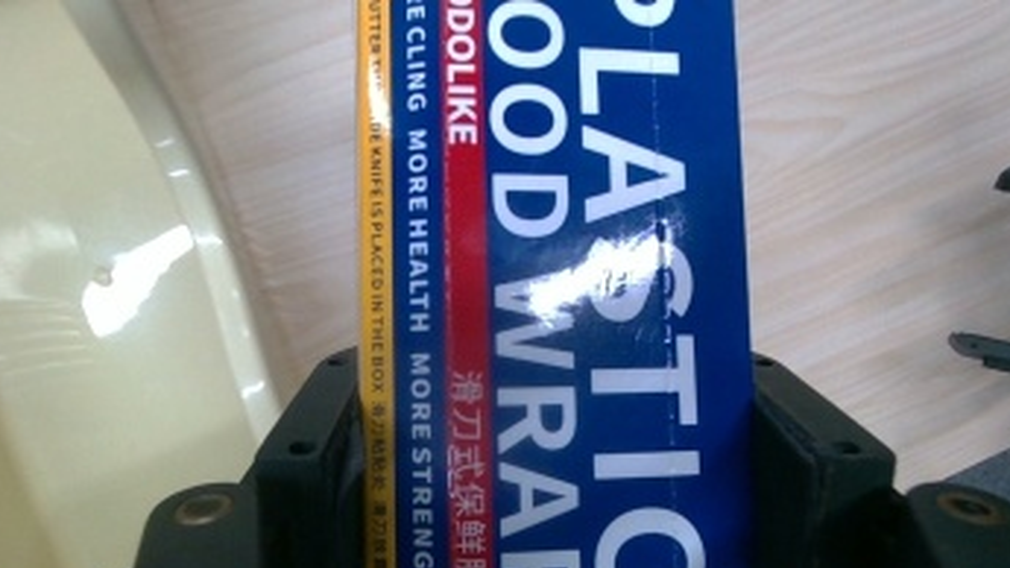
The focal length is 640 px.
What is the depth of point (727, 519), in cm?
8.5
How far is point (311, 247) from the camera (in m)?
0.328
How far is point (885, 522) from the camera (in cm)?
7.2
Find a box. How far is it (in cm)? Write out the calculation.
Pixel: (554, 346)
Endpoints: (360, 352), (747, 347)
Span in pixels = √((747 - 360)² + (352 - 347)²) = 387 px
True span ≈ 5.3 cm
Depth = focal length · true span / span in pixels = 640 · 5.3 / 387 = 8.8 cm
